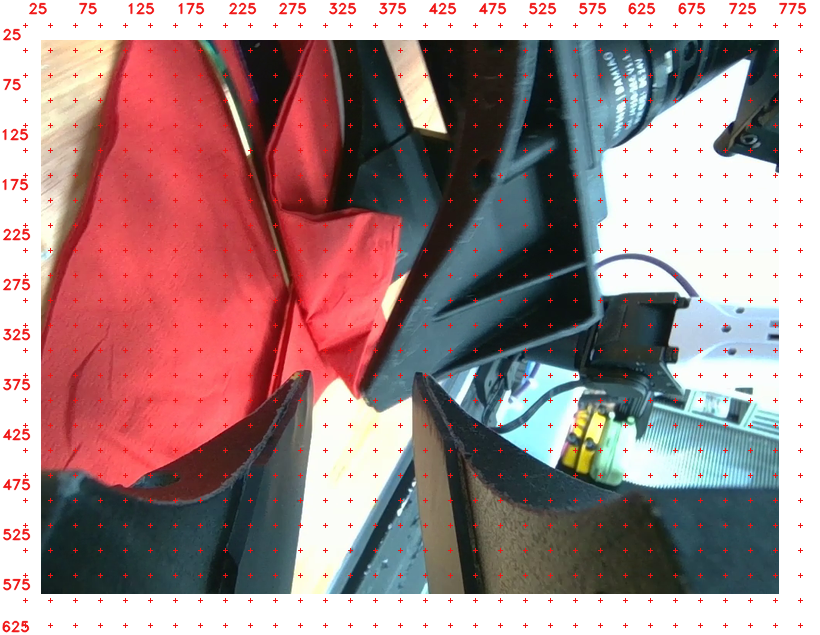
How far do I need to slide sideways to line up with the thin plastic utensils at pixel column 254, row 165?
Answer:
left: 3.9cm
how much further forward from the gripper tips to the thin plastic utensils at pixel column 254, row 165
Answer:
7.3cm
